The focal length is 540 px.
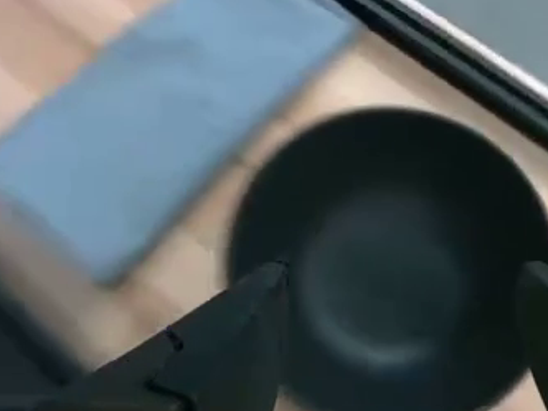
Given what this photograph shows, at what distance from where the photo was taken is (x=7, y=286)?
1.074ft

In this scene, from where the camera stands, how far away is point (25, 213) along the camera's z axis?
331 millimetres

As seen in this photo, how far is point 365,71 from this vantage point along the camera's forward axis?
356 millimetres

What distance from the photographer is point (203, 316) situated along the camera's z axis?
82 millimetres

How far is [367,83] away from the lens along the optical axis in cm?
35.3

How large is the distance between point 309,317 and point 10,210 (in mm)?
191

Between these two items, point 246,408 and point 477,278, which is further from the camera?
point 477,278

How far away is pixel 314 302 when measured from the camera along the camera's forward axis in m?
0.282

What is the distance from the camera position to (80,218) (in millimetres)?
324

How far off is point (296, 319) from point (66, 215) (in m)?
0.146

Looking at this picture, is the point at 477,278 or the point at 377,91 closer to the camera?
the point at 477,278

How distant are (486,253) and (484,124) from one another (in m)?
0.111

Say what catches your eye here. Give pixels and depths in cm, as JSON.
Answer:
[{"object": "black bowl", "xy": [393, 292], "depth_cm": 28.3}]

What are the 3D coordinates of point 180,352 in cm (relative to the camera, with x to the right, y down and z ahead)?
(-1.1, 1.8, 7.1)

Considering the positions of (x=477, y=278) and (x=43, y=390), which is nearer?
(x=477, y=278)

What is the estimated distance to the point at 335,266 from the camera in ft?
0.945

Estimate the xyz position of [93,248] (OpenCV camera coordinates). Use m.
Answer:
(-0.097, 0.024, 0.317)
